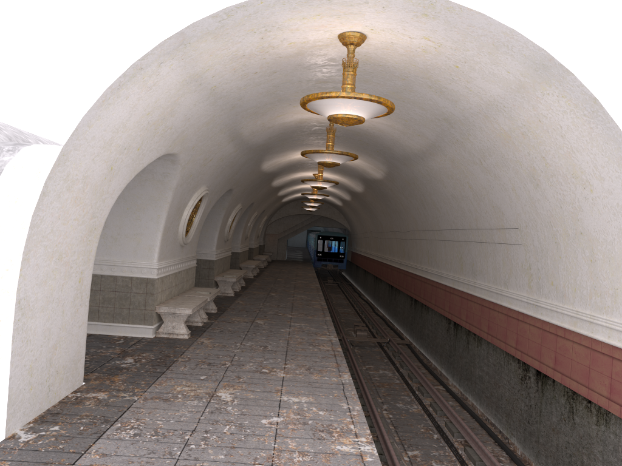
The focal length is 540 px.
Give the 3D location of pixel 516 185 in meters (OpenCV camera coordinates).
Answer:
(2.74, -0.63, 7.19)

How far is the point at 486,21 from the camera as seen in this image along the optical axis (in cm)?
465

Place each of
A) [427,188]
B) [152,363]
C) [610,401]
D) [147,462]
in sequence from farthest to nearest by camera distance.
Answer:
[427,188] → [152,363] → [610,401] → [147,462]

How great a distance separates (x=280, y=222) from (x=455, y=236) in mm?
23920

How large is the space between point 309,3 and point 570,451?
5788 mm

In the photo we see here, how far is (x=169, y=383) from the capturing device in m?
6.35

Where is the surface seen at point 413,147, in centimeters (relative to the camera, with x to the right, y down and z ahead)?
(188, -156, 984)

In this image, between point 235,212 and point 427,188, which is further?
point 235,212

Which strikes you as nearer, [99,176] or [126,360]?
[99,176]

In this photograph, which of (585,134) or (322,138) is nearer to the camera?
(585,134)

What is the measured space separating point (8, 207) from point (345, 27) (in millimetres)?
4307

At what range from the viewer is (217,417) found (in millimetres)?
5334

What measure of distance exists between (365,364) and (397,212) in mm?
5163

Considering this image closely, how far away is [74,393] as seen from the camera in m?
5.76

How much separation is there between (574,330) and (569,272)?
68cm

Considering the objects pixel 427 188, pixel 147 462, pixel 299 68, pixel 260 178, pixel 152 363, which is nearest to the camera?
pixel 147 462

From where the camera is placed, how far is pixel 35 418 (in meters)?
4.96

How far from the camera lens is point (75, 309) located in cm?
574

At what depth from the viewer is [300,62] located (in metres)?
6.50

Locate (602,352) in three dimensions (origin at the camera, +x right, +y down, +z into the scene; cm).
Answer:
(308, 127, 568)

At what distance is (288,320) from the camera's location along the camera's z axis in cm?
1157

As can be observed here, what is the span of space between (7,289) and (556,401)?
6.75 meters

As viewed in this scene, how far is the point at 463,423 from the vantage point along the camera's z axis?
811 centimetres
